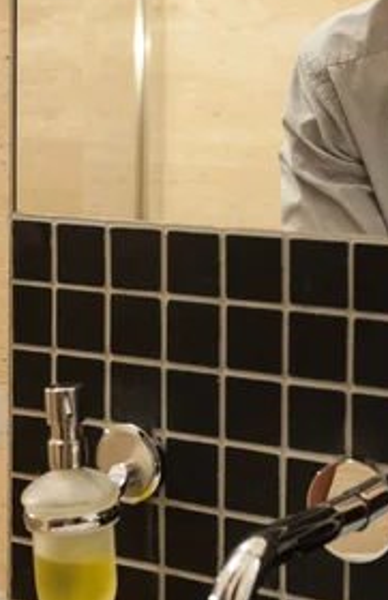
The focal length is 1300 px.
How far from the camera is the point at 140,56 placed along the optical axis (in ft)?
4.01

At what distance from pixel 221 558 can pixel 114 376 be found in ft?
0.64

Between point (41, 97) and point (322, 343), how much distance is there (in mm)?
398

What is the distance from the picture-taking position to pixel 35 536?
1.13 m

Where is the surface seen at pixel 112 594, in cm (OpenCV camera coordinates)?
(-7, 26, 117)

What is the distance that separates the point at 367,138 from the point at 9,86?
406 millimetres

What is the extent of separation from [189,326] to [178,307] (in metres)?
0.02

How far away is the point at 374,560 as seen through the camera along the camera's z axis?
1.10m

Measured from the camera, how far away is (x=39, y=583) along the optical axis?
116 centimetres

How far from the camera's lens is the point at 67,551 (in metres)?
1.13

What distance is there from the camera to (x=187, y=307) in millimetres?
1193

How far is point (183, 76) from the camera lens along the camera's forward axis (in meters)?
1.20

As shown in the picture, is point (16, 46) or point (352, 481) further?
point (16, 46)

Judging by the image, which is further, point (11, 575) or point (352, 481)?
point (11, 575)

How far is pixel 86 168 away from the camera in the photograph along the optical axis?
1.27 metres

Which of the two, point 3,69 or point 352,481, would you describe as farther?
point 3,69

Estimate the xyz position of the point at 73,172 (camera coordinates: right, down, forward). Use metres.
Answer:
(-0.12, -0.12, 1.28)

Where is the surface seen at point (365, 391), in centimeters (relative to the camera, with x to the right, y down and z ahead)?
(14, 8, 110)

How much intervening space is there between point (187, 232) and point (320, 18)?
9.0 inches

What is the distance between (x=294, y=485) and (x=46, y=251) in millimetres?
343

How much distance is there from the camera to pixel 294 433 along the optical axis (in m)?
1.14
